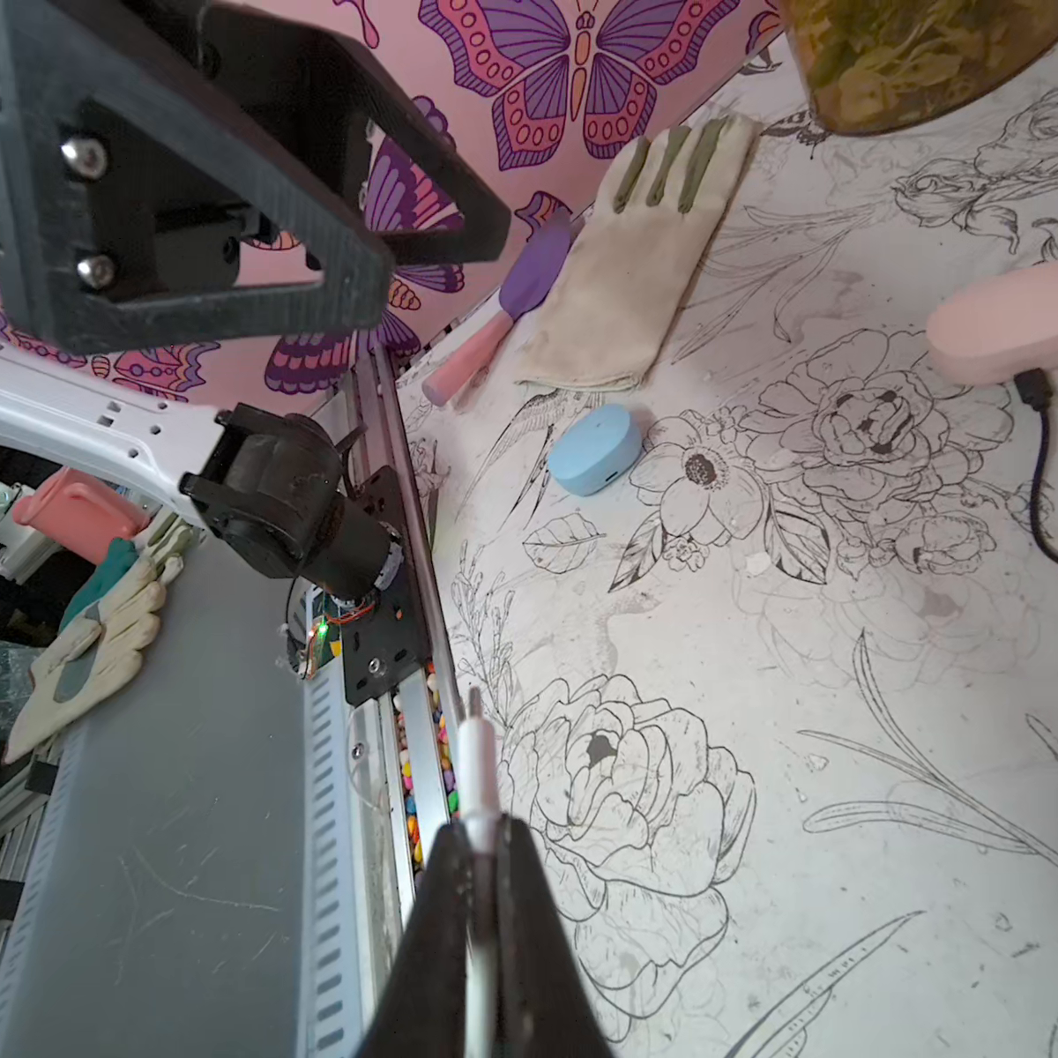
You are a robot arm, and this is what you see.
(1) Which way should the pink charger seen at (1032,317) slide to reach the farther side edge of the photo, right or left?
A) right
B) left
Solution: B
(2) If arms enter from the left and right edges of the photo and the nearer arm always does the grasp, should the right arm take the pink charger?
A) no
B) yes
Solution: B
